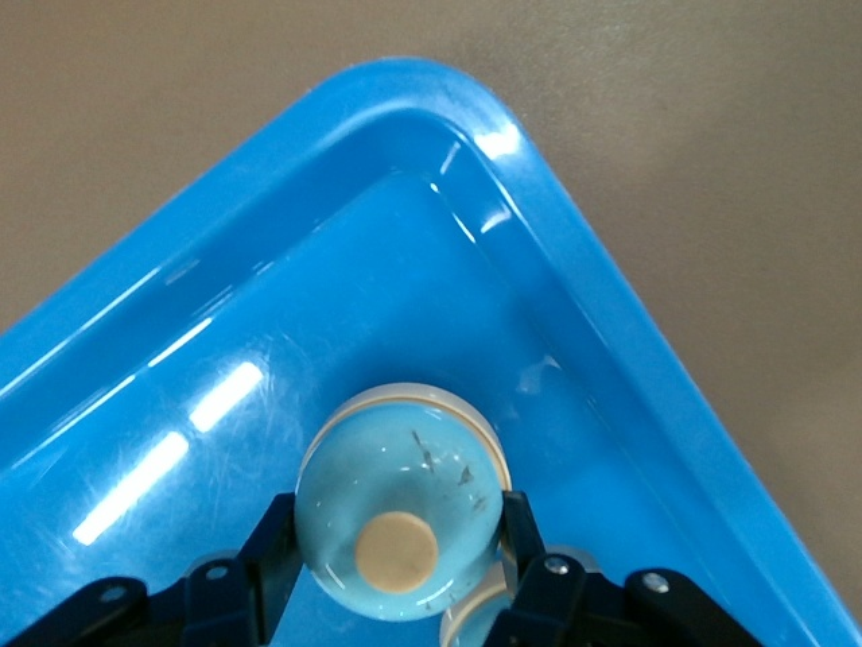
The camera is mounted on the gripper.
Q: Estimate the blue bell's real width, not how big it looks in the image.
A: About 2.1 inches.
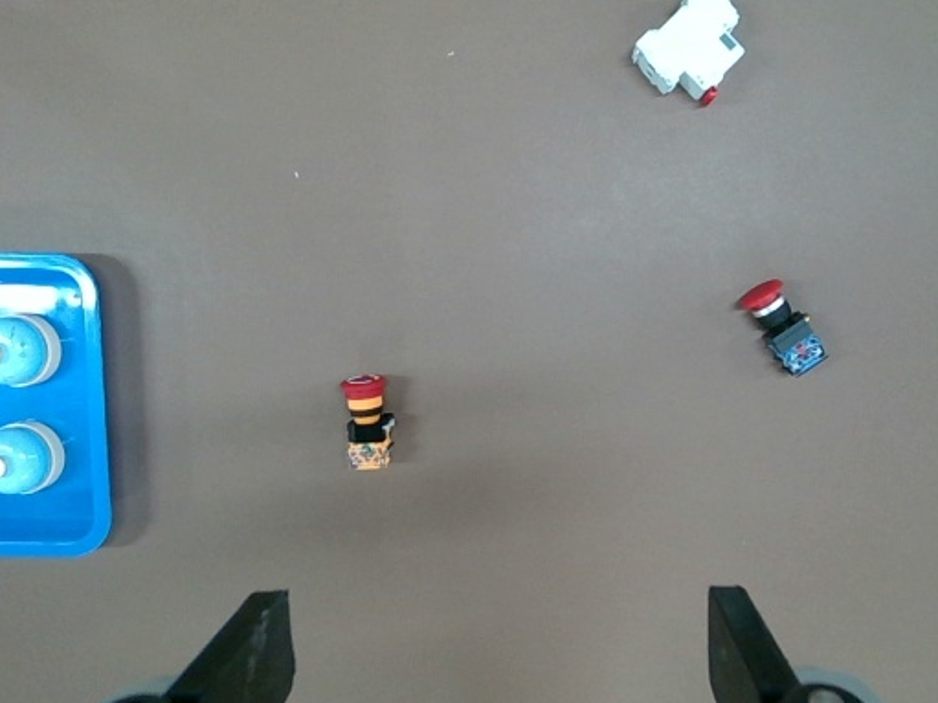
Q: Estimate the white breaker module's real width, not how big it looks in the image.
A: About 3.4 inches.
